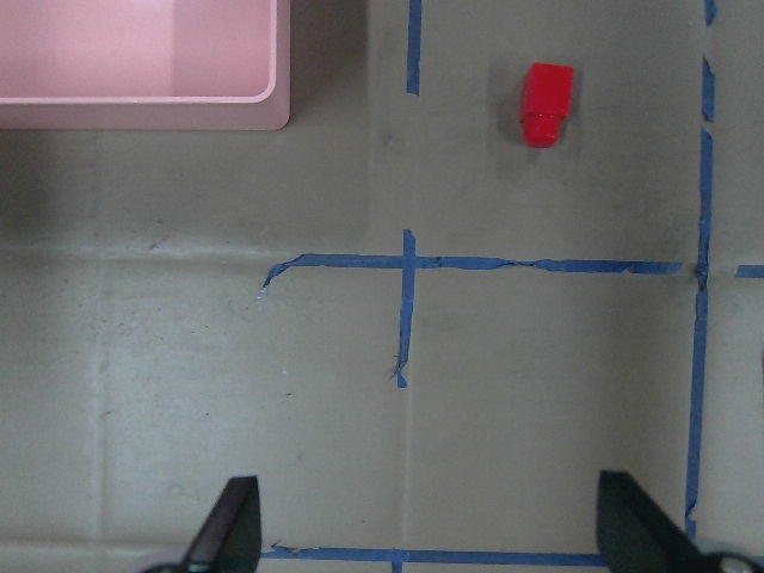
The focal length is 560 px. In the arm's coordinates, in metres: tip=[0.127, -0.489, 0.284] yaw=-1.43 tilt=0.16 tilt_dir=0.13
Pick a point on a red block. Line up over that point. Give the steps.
Red block: pixel (547, 86)
Spot straight below the gripper: (400, 373)
Offset right in the picture ~ 0.112 m
Offset up in the picture ~ 0.216 m
Picture right, in the arm's axes = (cos(yaw), sin(yaw)) = (cos(-1.43), sin(-1.43)) = (0.140, -0.990)
Picture up, in the arm's axes = (-sin(yaw), cos(yaw)) = (0.990, 0.140)
Move = offset right * picture right + offset up * picture up = 0.112 * (0.140, -0.990) + 0.216 * (0.990, 0.140) = (0.230, -0.081) m
Target = tip + move = (0.127, -0.489) + (0.230, -0.081) = (0.357, -0.570) m
Distance to move = sqrt(0.230**2 + (-0.081)**2) = 0.244 m
Lined up before moving (within 0.02 m)? 0.244 >= 0.02, so no
